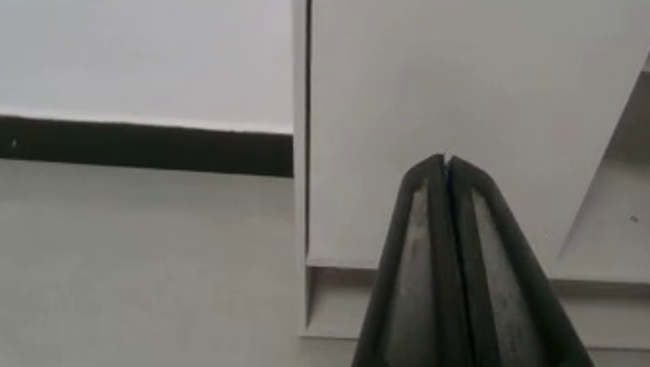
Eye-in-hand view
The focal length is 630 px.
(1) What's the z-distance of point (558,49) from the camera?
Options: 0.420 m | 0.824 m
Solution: 0.420 m
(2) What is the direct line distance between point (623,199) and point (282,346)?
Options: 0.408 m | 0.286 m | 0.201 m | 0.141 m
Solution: 0.408 m
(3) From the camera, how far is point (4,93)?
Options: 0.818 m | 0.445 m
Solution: 0.818 m
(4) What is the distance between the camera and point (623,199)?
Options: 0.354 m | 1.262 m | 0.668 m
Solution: 0.668 m
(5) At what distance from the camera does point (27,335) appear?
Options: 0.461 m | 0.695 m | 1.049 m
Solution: 0.695 m
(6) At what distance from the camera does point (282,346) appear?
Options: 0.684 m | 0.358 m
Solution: 0.684 m
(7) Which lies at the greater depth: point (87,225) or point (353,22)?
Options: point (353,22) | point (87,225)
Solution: point (87,225)
